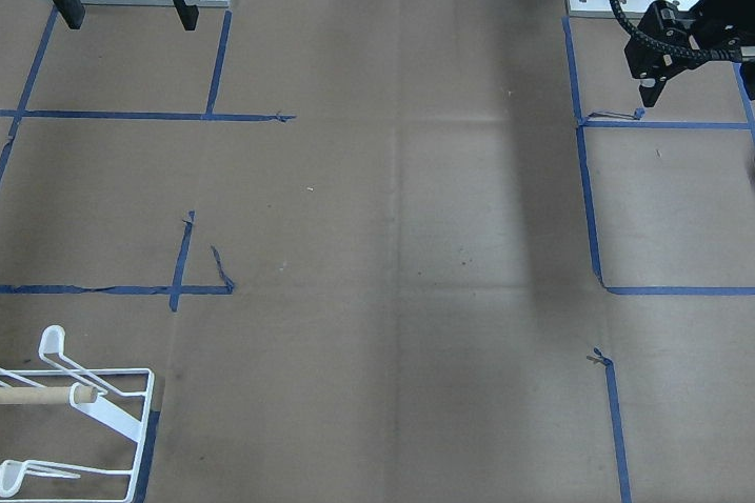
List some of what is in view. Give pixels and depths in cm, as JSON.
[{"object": "white wire cup rack", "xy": [79, 455], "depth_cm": 74.8}, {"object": "wooden rack rod", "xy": [73, 394], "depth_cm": 60.6}]
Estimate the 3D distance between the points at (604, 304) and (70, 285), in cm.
61.5
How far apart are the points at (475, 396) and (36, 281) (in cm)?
51.4
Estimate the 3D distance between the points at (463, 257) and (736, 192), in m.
0.366
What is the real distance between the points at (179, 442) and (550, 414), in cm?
39.1
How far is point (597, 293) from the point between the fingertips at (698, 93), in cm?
32.5
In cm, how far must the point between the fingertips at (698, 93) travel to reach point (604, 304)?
32.5
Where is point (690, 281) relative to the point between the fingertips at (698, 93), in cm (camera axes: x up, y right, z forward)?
-19.4, 7.6, 25.9
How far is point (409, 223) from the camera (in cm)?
89.9
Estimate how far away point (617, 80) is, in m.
1.029
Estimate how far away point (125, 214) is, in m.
0.883
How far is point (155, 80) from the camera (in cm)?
98.6
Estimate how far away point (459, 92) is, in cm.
100.0
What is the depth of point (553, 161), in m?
0.951
